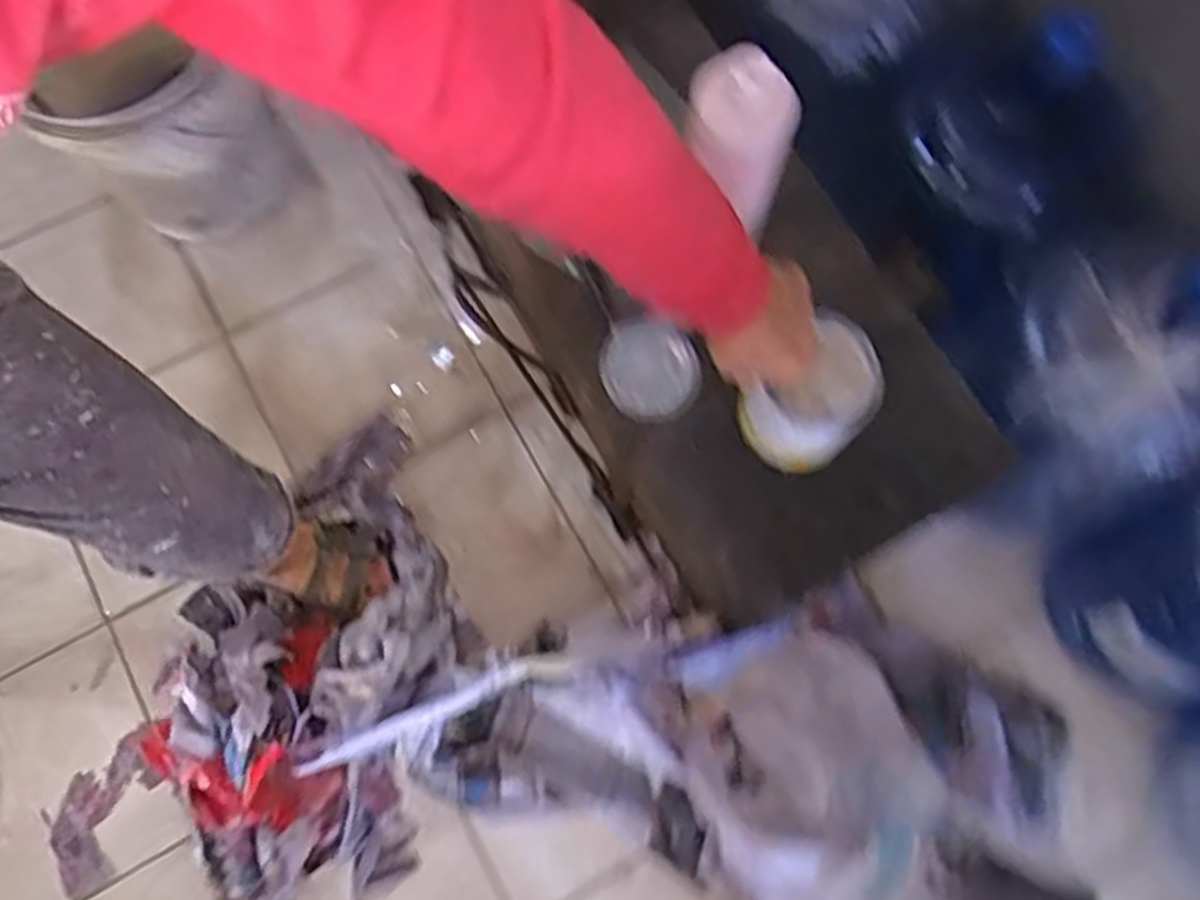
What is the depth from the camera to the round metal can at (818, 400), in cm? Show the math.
Edges: (870, 339), (756, 454)
Physical span across the view ≈ 14.2 cm
Span in pixels = √((870 - 756)² + (454 - 339)²) = 162 px
Focal length ≈ 890 px
Depth = focal length · physical span / span in pixels = 890 · 14.2 / 162 = 78.0 cm
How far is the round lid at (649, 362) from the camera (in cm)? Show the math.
Edges: (649, 314), (649, 422)
Physical span across the view ≈ 10.4 cm
Span in pixels = 422 - 314 = 108 px
Depth = focal length · physical span / span in pixels = 890 · 10.4 / 108 = 85.7 cm
